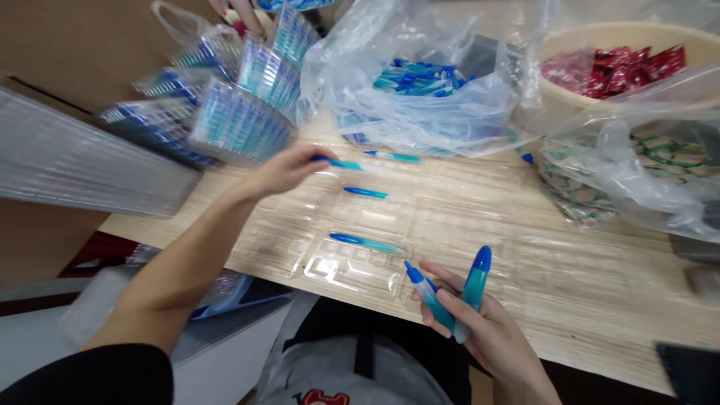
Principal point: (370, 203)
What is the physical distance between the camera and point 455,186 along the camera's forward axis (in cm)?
32.4

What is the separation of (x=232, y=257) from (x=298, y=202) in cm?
16.6

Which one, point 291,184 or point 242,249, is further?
point 242,249

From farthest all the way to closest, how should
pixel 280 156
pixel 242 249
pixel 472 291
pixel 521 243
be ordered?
pixel 242 249
pixel 521 243
pixel 280 156
pixel 472 291

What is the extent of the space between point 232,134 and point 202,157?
0.428ft

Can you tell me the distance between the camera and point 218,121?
0.954ft

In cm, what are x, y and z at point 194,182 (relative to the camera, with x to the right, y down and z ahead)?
(-39.7, -6.2, 40.3)

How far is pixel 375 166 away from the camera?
0.359 m

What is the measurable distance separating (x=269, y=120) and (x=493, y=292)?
21.72 inches

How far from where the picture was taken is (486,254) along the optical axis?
0.582 ft

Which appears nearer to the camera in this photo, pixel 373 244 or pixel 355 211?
pixel 373 244

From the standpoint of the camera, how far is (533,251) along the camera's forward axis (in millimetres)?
277

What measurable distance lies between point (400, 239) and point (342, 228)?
0.104 m

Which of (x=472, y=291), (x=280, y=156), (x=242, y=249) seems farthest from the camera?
(x=242, y=249)

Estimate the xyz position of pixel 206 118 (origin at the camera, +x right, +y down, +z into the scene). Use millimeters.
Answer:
(-257, -177, 280)

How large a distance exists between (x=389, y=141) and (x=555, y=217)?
1.067ft

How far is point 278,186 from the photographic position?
0.215 m

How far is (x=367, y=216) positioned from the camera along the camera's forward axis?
323 mm

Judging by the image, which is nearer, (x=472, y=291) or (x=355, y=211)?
(x=472, y=291)

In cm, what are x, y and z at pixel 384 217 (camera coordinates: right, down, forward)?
(2.4, 3.5, 32.1)

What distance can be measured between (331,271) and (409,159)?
0.302m

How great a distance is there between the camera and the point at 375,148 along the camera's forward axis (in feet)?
1.263

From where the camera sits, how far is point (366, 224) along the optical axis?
316 millimetres
